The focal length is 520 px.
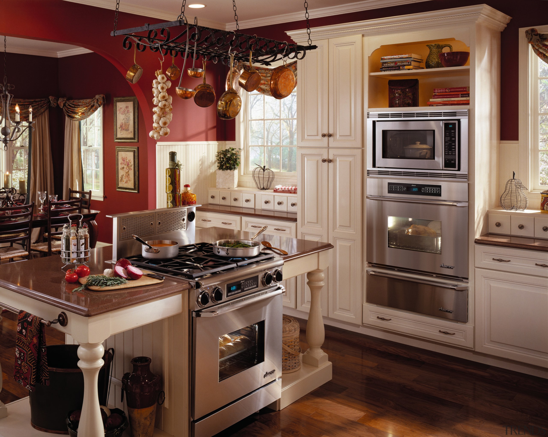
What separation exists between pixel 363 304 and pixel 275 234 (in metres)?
1.05

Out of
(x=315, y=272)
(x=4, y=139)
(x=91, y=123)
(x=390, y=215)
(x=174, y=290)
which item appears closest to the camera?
(x=174, y=290)

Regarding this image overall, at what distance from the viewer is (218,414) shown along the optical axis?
259 cm

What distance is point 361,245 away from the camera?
163 inches

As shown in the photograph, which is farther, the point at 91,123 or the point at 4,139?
the point at 91,123

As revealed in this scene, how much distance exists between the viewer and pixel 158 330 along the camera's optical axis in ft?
8.31

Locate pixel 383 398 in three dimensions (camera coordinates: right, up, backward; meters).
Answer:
(0.67, -1.11, -3.17)

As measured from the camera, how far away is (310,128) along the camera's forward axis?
14.2ft

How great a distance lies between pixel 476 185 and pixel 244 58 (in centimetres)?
182

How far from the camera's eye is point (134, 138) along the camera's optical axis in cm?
621

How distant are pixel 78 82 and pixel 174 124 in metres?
2.64

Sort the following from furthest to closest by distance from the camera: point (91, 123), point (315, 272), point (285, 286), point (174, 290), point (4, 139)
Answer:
1. point (91, 123)
2. point (4, 139)
3. point (285, 286)
4. point (315, 272)
5. point (174, 290)

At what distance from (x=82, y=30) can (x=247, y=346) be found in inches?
127

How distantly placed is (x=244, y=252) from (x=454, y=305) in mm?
1778

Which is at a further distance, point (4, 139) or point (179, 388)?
point (4, 139)

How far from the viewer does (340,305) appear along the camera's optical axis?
430 cm

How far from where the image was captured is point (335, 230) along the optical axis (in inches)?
168

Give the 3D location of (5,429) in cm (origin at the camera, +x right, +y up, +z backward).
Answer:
(-134, -105, -258)

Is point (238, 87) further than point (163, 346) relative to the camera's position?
Yes

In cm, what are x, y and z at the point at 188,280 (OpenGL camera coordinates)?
(-40, -29, -239)

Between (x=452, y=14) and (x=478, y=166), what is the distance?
1054mm

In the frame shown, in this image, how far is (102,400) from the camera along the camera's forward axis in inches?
103

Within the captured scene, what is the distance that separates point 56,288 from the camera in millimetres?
2232
